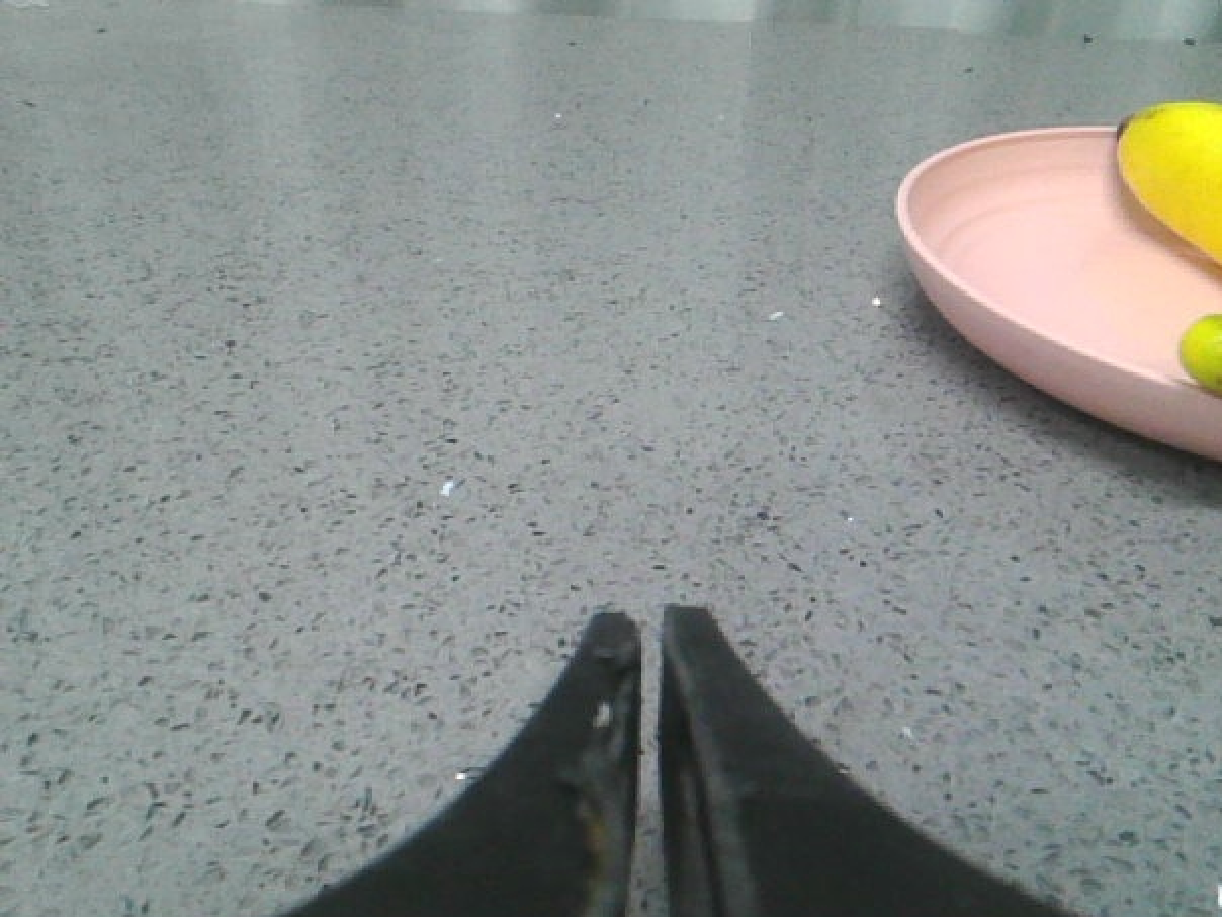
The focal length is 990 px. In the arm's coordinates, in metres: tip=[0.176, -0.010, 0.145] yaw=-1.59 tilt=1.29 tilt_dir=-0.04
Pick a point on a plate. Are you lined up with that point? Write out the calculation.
Plate: at (1022, 266)
Going straight down, the gripper lands at: (617, 913)
Error right in the image ≈ 0.126 m
Error up in the image ≈ 0.218 m
Image right, in the arm's axes = (cos(yaw), sin(yaw)) = (cos(-1.59), sin(-1.59)) = (-0.019, -1.000)
Image up, in the arm's axes = (-sin(yaw), cos(yaw)) = (1.000, -0.019)
Move = error right × image right + error up × image up = 0.126 × (-0.019, -1.000) + 0.218 × (1.000, -0.019) = (0.216, -0.130) m
Goal = tip + move = (0.176, -0.010) + (0.216, -0.130) = (0.392, -0.140) m
Distance to move = √(0.216² + (-0.130)²) = 0.252 m
Lined up (within 0.02 m)? 0.252 ≥ 0.02, so no
